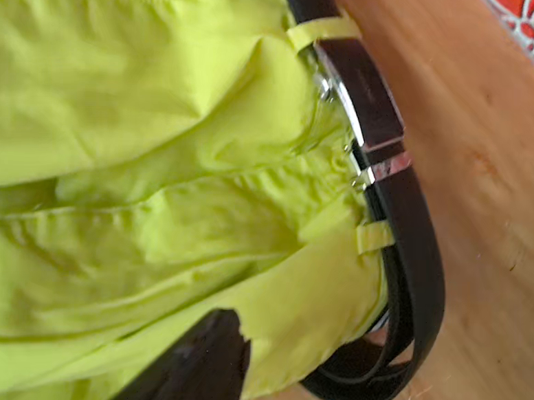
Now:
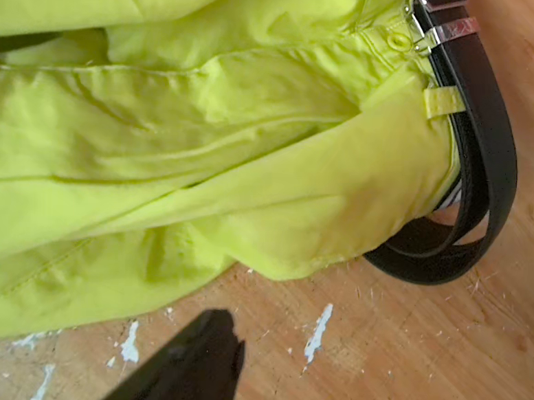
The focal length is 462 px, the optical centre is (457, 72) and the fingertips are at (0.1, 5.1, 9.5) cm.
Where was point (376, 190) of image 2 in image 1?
[304, 327]
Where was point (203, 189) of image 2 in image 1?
[134, 340]
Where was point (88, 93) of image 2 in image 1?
[32, 241]
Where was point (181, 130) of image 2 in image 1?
[120, 273]
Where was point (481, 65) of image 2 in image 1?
[413, 197]
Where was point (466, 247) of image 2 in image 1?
[396, 369]
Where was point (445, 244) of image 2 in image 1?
[374, 368]
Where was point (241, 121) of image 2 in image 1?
[180, 262]
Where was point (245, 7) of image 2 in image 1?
[195, 137]
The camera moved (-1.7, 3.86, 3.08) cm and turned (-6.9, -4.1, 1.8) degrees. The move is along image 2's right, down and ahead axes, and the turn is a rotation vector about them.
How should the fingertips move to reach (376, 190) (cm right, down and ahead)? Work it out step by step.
Same point in image 1: (304, 327)
Lens distortion: small, but non-square pixels can throw off triangulation
Depth by eye ~ 20.1 cm
Right of the camera ~ -3.6 cm
Down from the camera ~ 4.8 cm
Offset = (right, down, depth) - fingertips = (-3.6, 4.8, 20.1) - (0.1, 5.1, 9.5) = (-3.7, -0.3, 10.6) cm
Between the fingers? no
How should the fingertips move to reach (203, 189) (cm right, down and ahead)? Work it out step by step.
Same point in image 1: (134, 340)
Lens distortion: small, but non-square pixels can throw off triangulation
Depth by eye ~ 16.7 cm
Right of the camera ~ -9.2 cm
Down from the camera ~ 3.9 cm
Offset = (right, down, depth) - fingertips = (-9.2, 3.9, 16.7) - (0.1, 5.1, 9.5) = (-9.3, -1.2, 7.2) cm
Between the fingers? no
